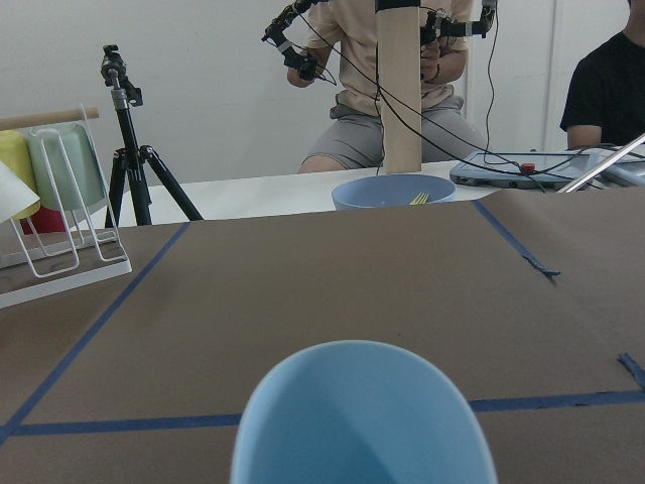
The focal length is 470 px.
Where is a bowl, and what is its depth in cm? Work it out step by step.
Pixel: (397, 189)
Opposite edges: (331, 194), (455, 185)
Size in pixels = √((455 - 331)² + (194 - 185)²) = 124 px
Physical size ≈ 19.8 cm
Distance = focal length × physical size / size in pixels = 470 × 19.8 / 124 = 75.0 cm
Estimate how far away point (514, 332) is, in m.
0.351
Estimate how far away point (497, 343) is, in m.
0.339
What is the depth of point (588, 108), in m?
1.466
